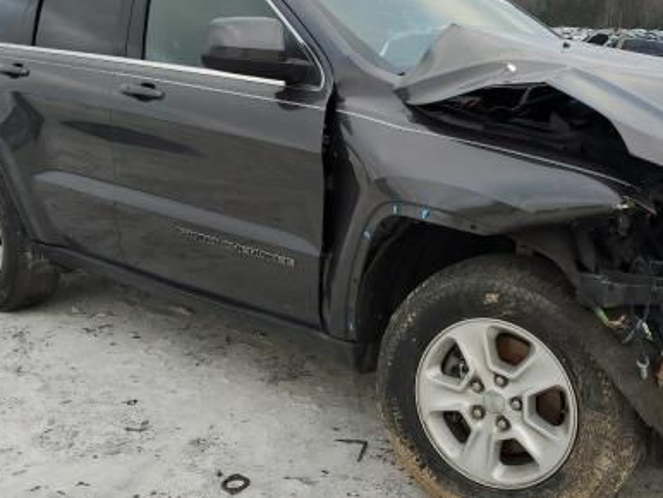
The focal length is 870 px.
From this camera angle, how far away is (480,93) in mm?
2638

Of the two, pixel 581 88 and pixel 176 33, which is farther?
pixel 176 33

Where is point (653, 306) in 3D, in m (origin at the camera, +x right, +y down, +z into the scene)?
(0.92, 0.17, 2.44)

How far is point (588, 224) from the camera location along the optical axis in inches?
95.6

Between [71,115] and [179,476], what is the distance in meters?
1.75

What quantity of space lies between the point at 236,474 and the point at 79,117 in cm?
177

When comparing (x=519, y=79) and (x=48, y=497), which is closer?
(x=519, y=79)

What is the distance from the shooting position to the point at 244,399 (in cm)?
376

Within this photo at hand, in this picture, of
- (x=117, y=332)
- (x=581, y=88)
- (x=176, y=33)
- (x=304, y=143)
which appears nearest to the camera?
(x=581, y=88)

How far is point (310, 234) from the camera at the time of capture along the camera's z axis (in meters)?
3.11

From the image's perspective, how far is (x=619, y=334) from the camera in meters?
2.43

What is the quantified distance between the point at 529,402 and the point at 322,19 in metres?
1.53

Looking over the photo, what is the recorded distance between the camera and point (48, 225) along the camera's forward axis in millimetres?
4325

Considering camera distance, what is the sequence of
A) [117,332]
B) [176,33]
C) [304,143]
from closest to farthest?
[304,143]
[176,33]
[117,332]

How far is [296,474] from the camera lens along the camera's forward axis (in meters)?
3.16

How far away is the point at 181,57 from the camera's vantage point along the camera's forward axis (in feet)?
11.7

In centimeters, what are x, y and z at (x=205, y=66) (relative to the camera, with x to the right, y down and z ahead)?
(-49, -71, 342)

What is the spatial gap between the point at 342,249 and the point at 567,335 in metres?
0.87

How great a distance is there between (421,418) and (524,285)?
1.96 ft

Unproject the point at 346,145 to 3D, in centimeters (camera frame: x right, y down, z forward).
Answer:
(5, -35, 295)

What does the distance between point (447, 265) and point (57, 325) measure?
7.80 feet

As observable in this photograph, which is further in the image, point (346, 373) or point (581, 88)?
point (346, 373)

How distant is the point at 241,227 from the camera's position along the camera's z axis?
131 inches
